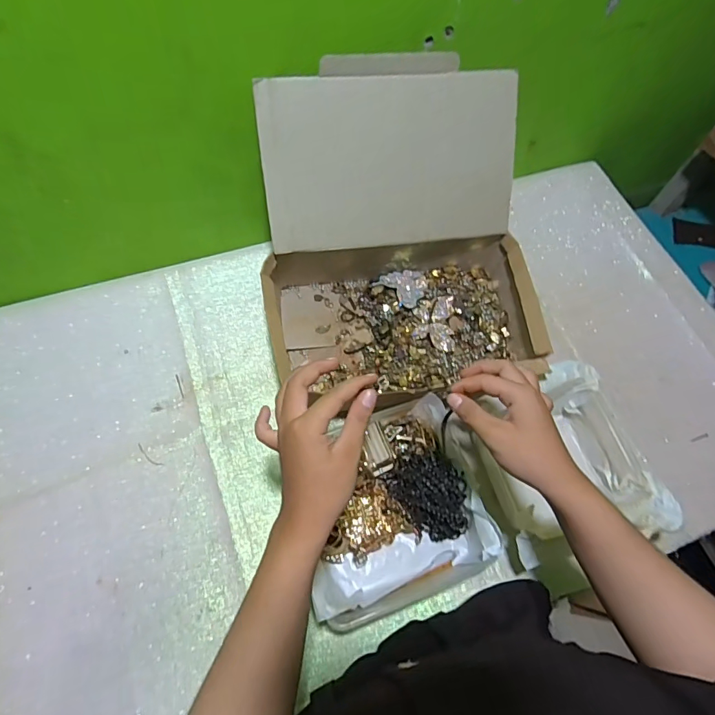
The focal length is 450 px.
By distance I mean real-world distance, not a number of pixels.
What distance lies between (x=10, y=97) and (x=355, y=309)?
0.433m

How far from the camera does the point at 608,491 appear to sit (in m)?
0.539

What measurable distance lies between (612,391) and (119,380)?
2.281ft

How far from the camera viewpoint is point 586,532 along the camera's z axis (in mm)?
346

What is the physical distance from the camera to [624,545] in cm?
33.6

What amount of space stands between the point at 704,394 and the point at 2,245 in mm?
941

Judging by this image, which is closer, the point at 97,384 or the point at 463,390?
the point at 463,390

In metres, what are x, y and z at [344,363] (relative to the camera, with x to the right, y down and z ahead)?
(-0.018, 0.008, 0.609)

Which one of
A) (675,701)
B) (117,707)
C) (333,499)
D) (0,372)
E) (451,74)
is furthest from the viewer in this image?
(0,372)

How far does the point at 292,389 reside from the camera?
35.9 centimetres

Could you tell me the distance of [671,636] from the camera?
0.322 metres

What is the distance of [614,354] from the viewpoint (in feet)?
2.202

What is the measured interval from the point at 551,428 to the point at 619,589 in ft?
0.423

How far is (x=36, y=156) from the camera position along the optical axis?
1.551ft

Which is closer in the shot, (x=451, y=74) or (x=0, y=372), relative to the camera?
(x=451, y=74)

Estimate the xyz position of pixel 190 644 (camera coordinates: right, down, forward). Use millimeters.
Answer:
(-176, 303, 471)

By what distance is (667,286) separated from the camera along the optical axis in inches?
27.04

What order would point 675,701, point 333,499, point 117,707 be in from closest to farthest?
point 675,701, point 333,499, point 117,707

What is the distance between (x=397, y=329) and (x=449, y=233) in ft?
0.478

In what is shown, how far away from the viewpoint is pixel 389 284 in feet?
2.108

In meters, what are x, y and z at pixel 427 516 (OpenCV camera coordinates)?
(0.079, 0.179, 0.500)

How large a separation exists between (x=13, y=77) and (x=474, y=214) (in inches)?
19.74

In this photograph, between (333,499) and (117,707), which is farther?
(117,707)
